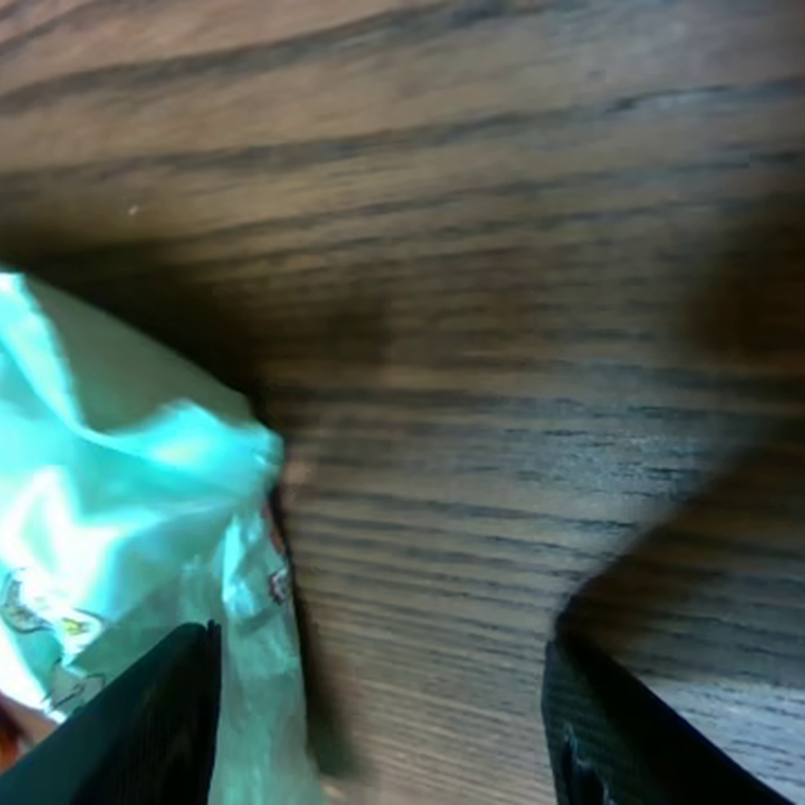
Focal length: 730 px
My fingers reach the mint-green packet located at (70, 461) once I move 3 centimetres left, 3 centimetres up and 0 centimetres back.
